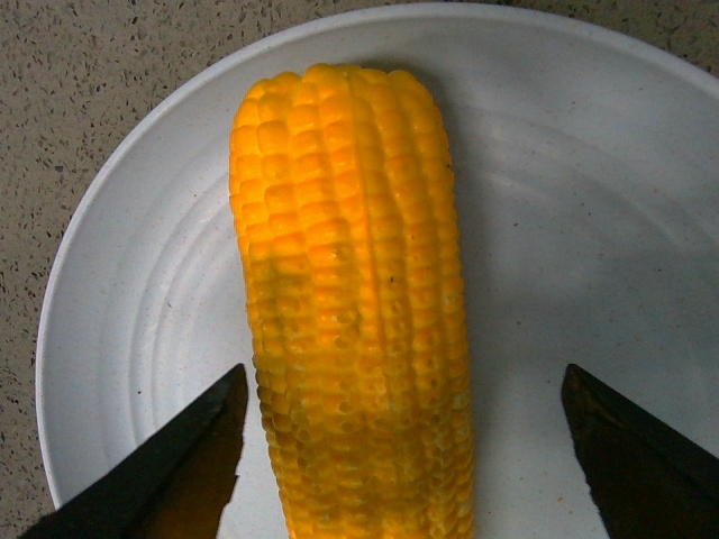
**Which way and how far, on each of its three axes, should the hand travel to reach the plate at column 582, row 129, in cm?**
4.3 right / 4.8 up / 2.9 forward

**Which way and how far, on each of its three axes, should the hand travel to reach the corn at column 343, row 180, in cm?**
1.1 left / 4.4 up / 0.4 forward

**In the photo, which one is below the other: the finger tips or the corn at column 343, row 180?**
the finger tips

